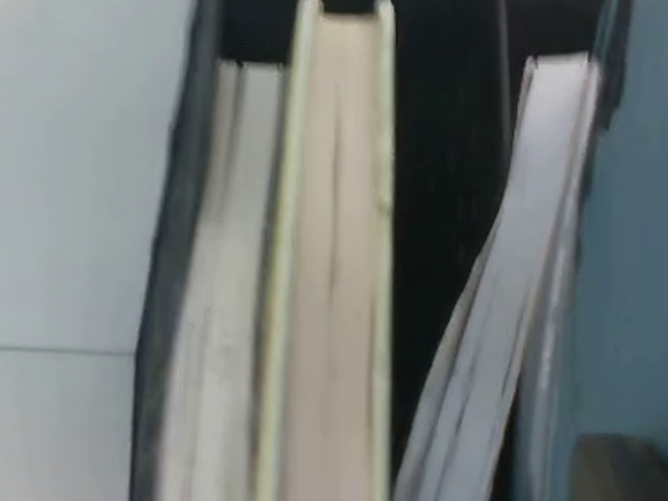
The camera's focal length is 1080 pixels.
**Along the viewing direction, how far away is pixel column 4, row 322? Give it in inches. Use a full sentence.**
The distance from the camera to pixel column 4, row 322 is 20.0 inches.

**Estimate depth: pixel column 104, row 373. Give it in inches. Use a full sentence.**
From where the picture was taken, pixel column 104, row 373 is about 21.2 inches away.

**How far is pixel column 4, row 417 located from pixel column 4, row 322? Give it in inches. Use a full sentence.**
Between pixel column 4, row 417 and pixel column 4, row 322, the distance is 1.8 inches.

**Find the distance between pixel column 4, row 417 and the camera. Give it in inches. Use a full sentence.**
Along the camera's viewing axis, pixel column 4, row 417 is 20.2 inches out.

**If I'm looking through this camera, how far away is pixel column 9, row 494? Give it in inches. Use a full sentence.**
The z-distance from the camera to pixel column 9, row 494 is 19.4 inches.

